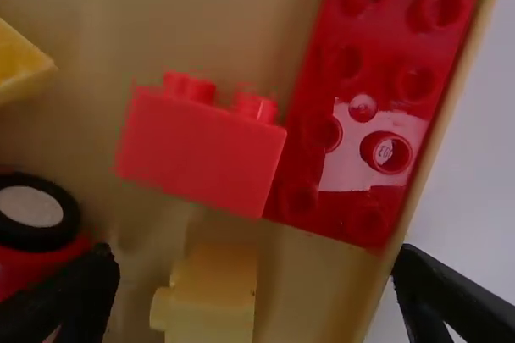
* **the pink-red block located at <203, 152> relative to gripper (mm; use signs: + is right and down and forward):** [-10, -42, -12]
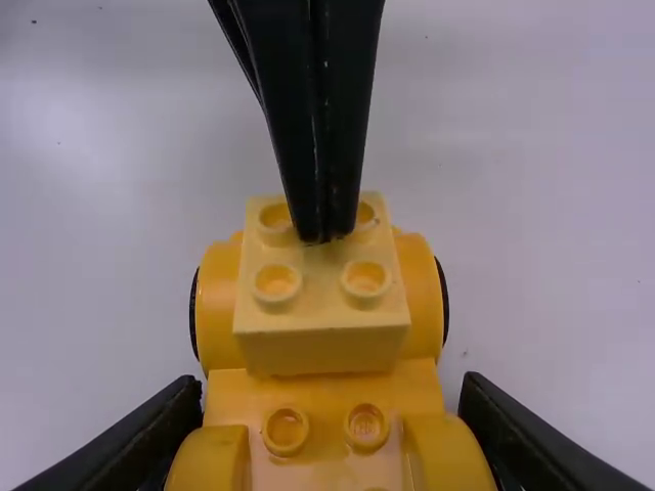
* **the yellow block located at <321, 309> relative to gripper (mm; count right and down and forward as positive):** [-2, -31, -9]
